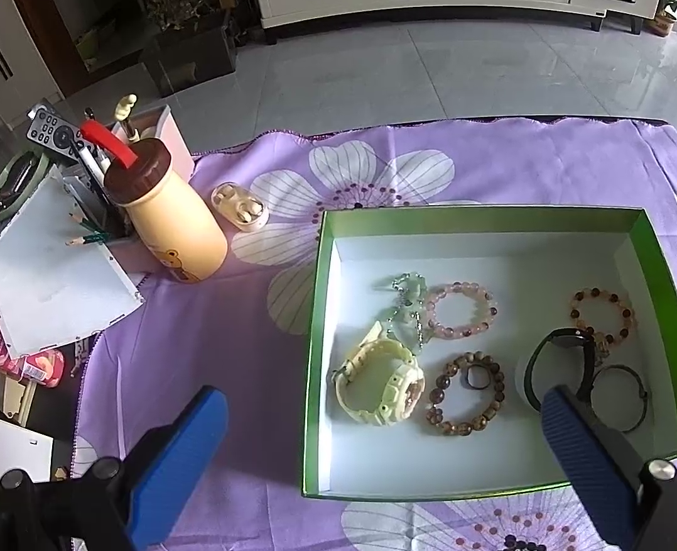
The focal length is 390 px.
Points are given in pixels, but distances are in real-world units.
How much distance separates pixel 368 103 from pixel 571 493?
1.213 m

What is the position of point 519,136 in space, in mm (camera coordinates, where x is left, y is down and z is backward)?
(-214, -168, -406)

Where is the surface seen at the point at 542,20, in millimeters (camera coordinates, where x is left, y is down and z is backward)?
(-956, -1262, -1386)

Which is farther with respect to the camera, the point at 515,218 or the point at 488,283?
the point at 488,283

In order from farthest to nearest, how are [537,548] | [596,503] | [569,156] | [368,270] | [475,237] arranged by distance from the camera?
1. [569,156]
2. [368,270]
3. [475,237]
4. [537,548]
5. [596,503]

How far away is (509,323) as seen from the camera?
0.294m

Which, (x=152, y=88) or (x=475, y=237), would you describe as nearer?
(x=475, y=237)

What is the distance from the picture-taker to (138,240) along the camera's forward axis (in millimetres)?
332

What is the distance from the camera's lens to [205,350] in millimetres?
330

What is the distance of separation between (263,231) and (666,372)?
394mm

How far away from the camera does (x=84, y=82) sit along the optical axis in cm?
184.7

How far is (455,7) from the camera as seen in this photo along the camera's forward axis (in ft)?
4.539

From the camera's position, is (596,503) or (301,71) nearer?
(596,503)

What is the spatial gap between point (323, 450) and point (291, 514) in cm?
6.5

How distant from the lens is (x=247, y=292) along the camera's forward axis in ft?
1.161

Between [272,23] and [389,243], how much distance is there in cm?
156.2

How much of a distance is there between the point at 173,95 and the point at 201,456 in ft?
5.693

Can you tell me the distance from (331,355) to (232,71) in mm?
1529

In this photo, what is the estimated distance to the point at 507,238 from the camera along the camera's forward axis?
0.990ft

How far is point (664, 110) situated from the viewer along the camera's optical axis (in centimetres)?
102.7

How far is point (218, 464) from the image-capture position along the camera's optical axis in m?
0.276

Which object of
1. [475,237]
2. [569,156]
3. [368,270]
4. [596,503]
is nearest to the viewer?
[596,503]

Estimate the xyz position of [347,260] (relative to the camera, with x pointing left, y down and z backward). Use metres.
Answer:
(-0.008, -0.014, -0.348)
